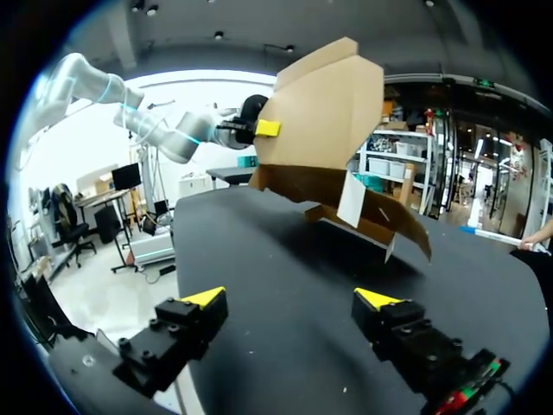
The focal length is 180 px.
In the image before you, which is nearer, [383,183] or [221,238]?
[221,238]

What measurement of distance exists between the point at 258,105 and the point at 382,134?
281.6cm

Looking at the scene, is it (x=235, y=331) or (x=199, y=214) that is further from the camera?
(x=199, y=214)

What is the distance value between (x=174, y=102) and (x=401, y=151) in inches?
116.04

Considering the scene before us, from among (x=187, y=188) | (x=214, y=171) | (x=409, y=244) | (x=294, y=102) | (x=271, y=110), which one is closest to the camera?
(x=294, y=102)

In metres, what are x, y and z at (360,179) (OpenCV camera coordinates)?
(1.072, -0.636, 2.510)

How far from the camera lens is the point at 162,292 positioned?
1099mm

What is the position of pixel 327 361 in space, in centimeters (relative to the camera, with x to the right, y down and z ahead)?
(3.3, 12.3, 12.2)

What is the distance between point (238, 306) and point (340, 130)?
0.216 metres

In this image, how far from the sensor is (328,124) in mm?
170

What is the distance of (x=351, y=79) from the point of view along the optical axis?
0.139m

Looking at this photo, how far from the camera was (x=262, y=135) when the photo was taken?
268mm

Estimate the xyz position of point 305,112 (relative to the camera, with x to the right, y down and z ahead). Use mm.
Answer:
(21, -140, 201)

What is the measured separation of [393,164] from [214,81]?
3297mm

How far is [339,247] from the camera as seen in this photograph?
0.314m

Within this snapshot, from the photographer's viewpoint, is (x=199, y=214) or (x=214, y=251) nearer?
(x=214, y=251)

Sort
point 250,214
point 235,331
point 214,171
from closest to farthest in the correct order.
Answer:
point 235,331 → point 250,214 → point 214,171

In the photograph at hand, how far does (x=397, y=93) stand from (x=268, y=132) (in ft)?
12.962

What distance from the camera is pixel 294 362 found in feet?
0.401

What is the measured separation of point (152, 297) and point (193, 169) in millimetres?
2263

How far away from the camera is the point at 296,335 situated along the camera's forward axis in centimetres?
15.0

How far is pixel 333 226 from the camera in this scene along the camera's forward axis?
405 millimetres

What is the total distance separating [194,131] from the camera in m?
0.411
